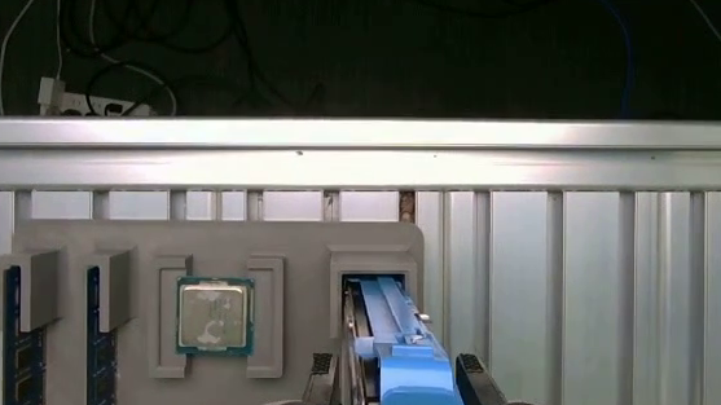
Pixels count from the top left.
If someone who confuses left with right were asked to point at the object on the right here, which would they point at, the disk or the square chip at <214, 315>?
The square chip
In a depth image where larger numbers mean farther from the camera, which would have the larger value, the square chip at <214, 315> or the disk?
The square chip
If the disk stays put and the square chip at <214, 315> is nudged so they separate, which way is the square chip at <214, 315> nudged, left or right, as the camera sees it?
Left
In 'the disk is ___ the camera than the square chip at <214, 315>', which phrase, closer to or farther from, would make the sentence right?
Closer to
